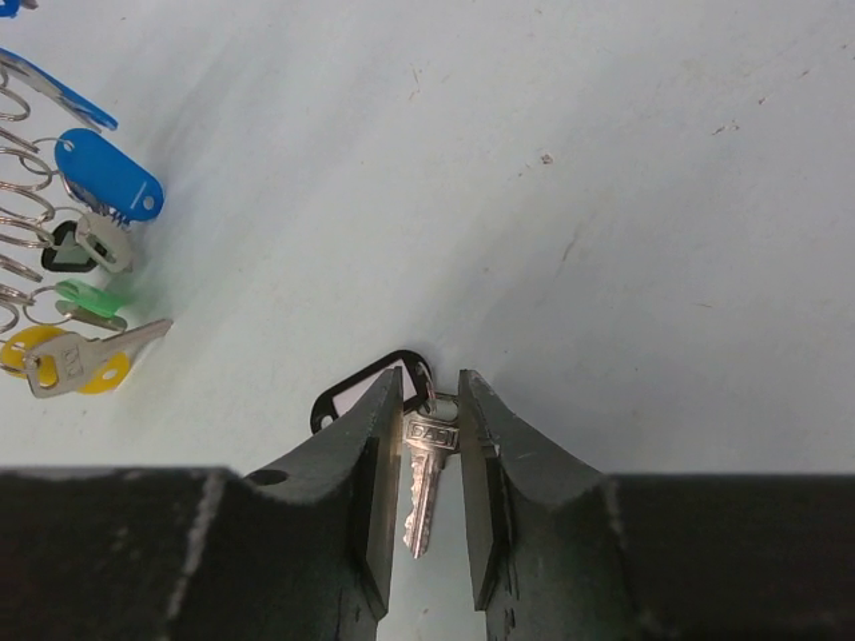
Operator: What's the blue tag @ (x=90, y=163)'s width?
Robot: 2.2 cm.
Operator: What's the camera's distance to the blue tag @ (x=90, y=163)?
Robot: 21.3 cm.
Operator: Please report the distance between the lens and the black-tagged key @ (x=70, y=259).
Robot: 21.8 cm.
